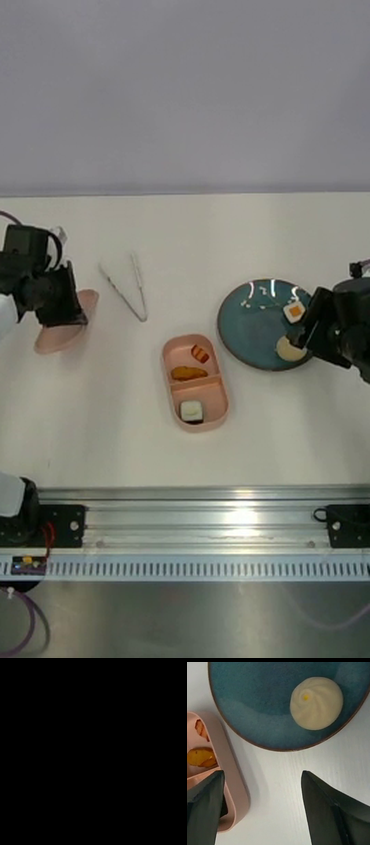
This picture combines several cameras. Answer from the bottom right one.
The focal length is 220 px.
the teal plate at column 262, row 678-the beige dumpling at column 317, row 703 closer to camera:
the beige dumpling
the beige dumpling at column 317, row 703 physical width:
6 cm
